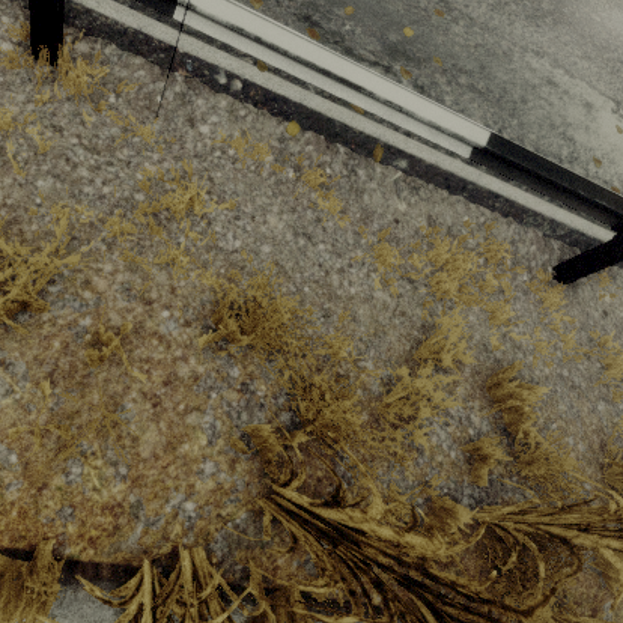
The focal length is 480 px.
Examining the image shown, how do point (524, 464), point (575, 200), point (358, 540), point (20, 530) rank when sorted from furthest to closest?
point (575, 200) → point (524, 464) → point (20, 530) → point (358, 540)

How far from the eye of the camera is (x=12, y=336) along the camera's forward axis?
8.54 feet

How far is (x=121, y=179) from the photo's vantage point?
3.25m

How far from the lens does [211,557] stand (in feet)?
9.44

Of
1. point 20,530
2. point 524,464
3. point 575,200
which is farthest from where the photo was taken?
point 575,200

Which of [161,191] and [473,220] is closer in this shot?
[161,191]

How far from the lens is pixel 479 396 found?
4109mm

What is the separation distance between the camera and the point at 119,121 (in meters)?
3.35

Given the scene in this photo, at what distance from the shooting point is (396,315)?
4003mm

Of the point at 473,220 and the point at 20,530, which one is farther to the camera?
the point at 473,220

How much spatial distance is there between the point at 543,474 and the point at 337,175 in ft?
9.30

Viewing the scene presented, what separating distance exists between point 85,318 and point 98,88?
5.86 feet

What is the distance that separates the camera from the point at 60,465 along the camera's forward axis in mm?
2558

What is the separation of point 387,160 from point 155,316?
267 cm

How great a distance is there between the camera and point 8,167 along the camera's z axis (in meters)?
2.90

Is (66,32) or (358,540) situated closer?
(358,540)

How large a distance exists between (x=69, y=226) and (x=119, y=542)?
6.36 ft

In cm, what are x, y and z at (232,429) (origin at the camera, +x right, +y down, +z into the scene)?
(-51, 74, 305)

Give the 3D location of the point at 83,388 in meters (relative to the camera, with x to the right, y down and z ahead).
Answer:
(-1.34, 0.45, 2.71)

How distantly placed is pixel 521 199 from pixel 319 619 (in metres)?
4.64

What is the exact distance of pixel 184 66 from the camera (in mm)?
3754

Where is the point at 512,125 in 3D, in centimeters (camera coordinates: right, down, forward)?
(215, -204, 541)

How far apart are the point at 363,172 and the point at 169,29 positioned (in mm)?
2037
